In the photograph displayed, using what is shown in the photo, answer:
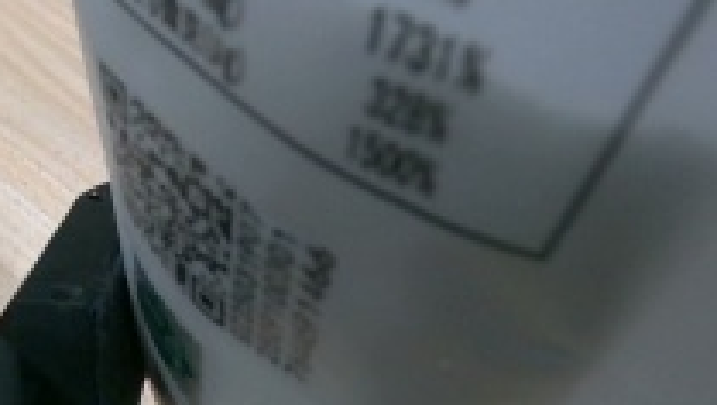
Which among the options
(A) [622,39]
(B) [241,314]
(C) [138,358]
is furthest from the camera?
(C) [138,358]

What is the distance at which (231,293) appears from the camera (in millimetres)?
62

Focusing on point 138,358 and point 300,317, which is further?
point 138,358

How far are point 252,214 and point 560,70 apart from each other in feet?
0.080

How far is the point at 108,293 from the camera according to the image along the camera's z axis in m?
0.079

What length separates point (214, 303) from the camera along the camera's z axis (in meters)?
0.064

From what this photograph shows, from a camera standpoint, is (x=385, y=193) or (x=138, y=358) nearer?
(x=385, y=193)

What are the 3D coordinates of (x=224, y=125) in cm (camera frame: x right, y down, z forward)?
(-0.9, -0.5, 5.1)

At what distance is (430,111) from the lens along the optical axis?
4.5 cm

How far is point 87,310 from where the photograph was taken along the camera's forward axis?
0.247ft

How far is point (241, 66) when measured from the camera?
0.158 feet

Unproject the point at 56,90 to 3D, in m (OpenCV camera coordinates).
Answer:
(-0.117, -0.043, 0.275)

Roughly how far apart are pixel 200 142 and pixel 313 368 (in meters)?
0.022

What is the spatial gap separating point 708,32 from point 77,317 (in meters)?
0.062

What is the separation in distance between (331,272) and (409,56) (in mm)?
18

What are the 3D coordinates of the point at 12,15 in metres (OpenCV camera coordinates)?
(-0.147, -0.080, 0.298)

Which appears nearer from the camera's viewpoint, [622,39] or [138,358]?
[622,39]

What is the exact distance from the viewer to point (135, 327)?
8.6cm

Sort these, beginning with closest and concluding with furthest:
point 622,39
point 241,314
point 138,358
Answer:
point 622,39
point 241,314
point 138,358

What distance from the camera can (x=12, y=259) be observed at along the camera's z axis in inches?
8.74

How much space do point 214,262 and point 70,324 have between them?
0.025 metres

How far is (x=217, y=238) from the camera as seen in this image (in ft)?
0.192
